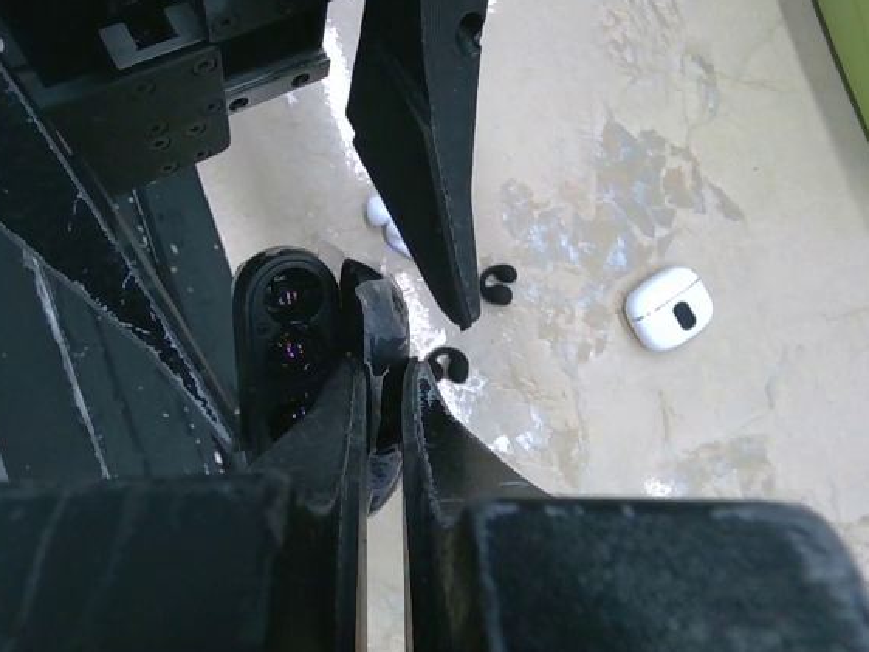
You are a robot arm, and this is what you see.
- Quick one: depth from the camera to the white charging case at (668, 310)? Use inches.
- 14.9 inches
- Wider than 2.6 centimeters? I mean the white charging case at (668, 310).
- yes
